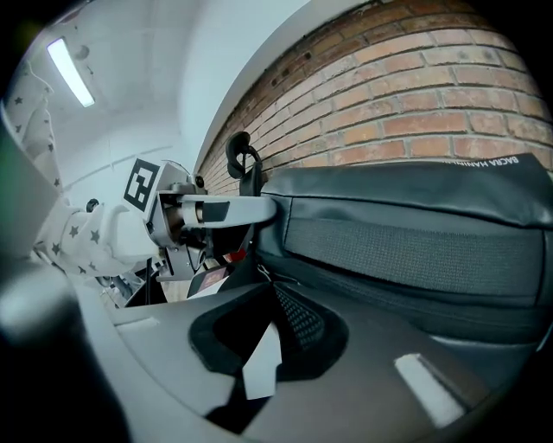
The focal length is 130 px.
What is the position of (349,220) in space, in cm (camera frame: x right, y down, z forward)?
(5.5, 0.1, 9.0)

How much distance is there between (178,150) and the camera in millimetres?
1671

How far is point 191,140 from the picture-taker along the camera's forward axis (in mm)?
1207

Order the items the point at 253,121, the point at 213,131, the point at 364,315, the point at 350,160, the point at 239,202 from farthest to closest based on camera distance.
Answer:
the point at 213,131, the point at 253,121, the point at 350,160, the point at 239,202, the point at 364,315

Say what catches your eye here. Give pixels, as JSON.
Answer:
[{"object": "bag", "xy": [414, 242]}]

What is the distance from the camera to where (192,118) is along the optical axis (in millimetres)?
957

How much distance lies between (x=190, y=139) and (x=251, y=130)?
1113 mm

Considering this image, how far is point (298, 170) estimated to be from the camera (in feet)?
0.483

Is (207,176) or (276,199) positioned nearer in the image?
(276,199)

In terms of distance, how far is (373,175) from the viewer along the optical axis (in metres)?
0.085

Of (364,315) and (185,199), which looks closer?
(364,315)

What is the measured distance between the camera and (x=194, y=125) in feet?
3.156

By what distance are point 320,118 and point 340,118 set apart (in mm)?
71

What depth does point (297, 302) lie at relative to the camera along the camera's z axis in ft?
0.249

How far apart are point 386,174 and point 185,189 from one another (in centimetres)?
19.6

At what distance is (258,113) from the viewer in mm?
559

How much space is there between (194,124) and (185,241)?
54.64 inches

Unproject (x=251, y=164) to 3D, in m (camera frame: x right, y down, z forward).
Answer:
(-0.156, -0.333, 0.763)
